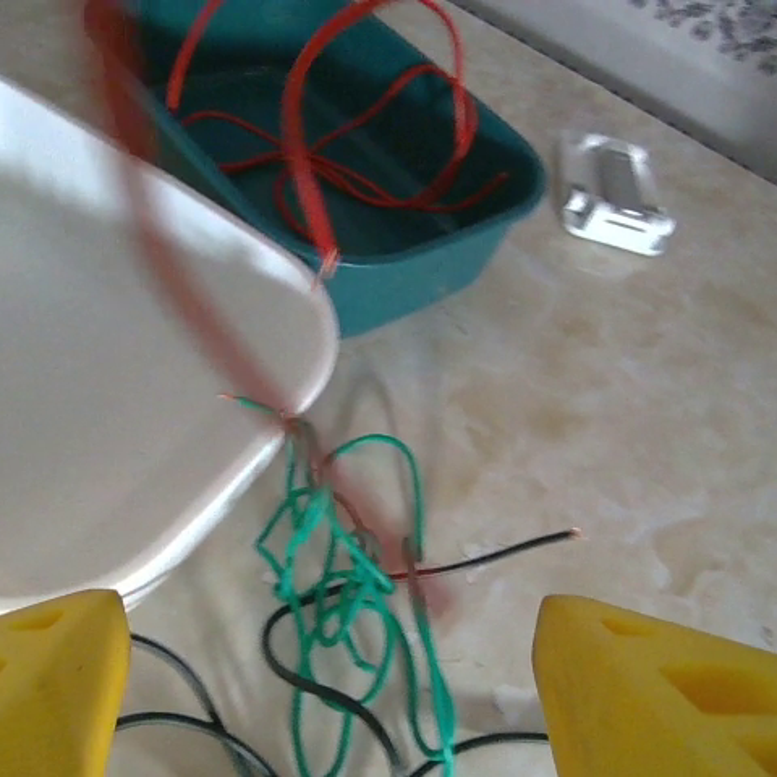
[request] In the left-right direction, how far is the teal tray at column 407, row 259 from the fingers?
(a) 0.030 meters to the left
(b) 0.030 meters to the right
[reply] b
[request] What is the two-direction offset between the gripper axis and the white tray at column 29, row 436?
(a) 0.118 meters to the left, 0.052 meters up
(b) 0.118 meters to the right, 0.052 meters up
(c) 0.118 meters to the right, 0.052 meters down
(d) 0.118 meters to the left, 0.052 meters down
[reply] d
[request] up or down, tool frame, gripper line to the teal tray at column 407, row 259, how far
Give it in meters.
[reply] 0.008 meters up.
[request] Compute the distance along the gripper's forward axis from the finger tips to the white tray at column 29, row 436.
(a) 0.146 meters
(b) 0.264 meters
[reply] a
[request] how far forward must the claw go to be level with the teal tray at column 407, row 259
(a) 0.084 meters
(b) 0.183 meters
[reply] b
